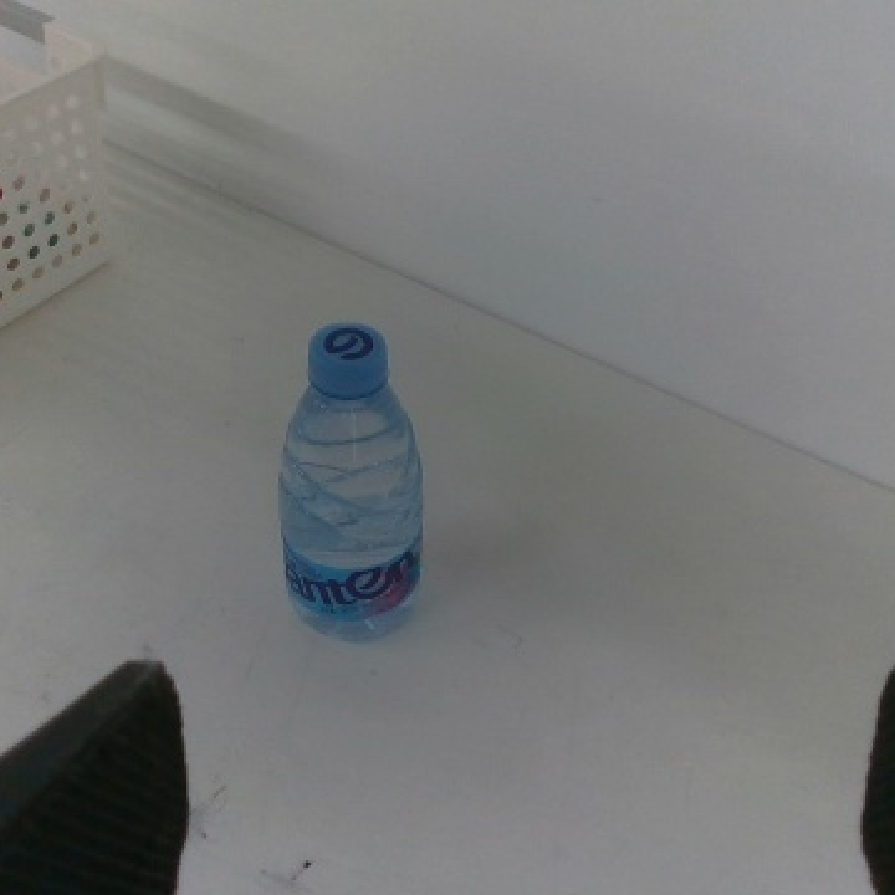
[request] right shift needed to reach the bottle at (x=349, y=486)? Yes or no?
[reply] No
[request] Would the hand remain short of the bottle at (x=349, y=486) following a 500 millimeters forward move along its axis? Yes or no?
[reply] No
